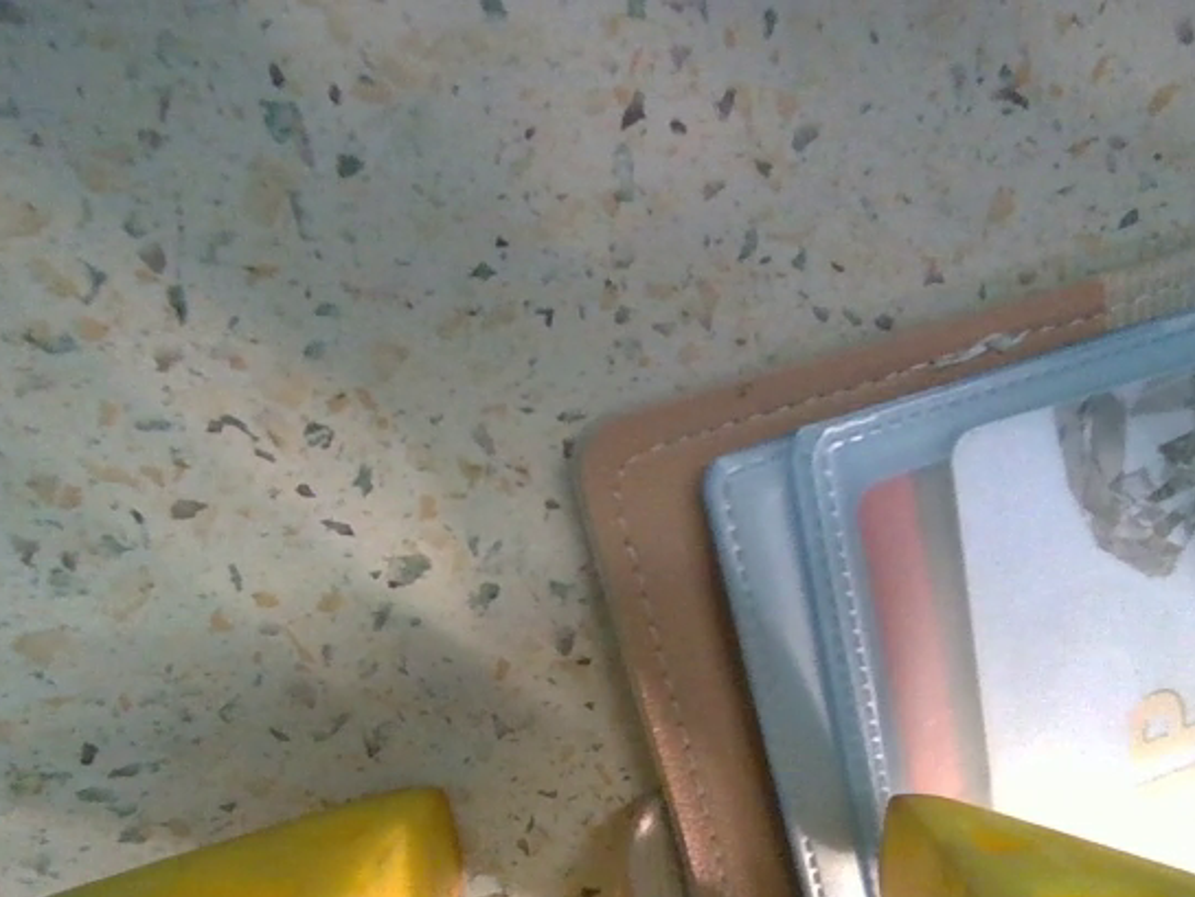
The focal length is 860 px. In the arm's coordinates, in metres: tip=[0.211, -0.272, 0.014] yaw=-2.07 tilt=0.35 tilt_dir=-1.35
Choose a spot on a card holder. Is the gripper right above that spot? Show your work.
Card holder: pixel (665, 659)
Where the gripper would land: (659, 830)
Error right in the image: about 0.000 m
Error up in the image: about 0.021 m
Image right, in the arm's axes = (cos(yaw), sin(yaw)) = (cos(-2.07), sin(-2.07)) = (-0.479, -0.878)
Image up, in the arm's axes = (-sin(yaw), cos(yaw)) = (0.878, -0.479)
Move = error right * image right + error up * image up = 0.000 * (-0.479, -0.878) + 0.021 * (0.878, -0.479) = (0.018, -0.010) m
Target = tip + move = (0.211, -0.272) + (0.018, -0.010) = (0.229, -0.282) m
Length of the move = sqrt(0.018^2 + (-0.010)^2) = 0.021 m
Lined up (within 0.02 m)? 0.021 >= 0.02, so no
